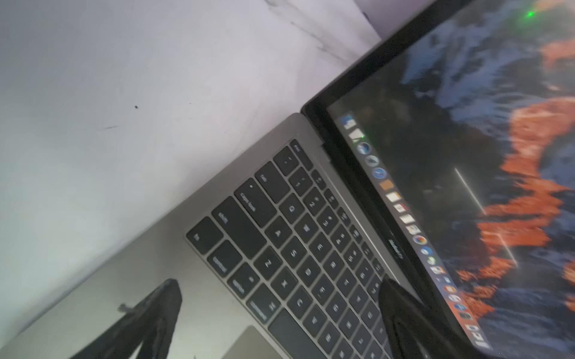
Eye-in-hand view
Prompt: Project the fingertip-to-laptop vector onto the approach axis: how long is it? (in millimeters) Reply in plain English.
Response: Along where the gripper points, the separation between its tips and the laptop is 69 millimeters.

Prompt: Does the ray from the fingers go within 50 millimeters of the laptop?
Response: no

